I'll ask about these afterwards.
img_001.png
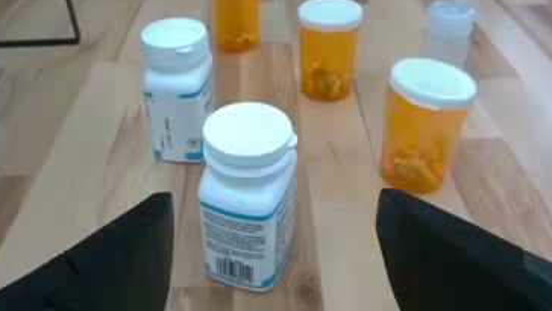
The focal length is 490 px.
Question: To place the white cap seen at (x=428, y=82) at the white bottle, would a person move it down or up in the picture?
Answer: down

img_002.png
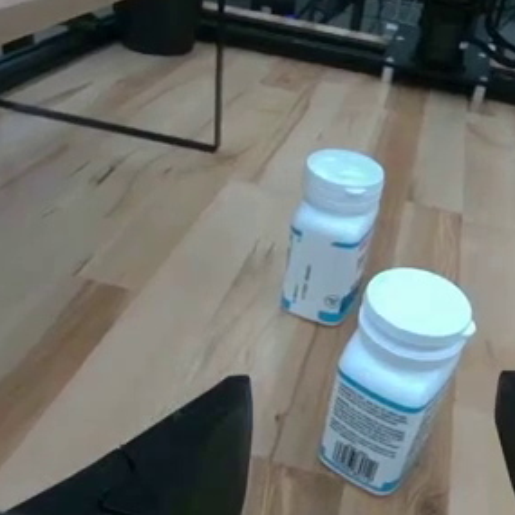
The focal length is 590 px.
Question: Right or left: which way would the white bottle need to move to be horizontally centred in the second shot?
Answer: left

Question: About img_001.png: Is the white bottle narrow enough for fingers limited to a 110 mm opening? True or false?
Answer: true

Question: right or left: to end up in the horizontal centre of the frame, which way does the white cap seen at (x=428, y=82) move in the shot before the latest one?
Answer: left

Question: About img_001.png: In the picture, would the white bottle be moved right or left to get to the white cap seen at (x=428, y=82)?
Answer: right

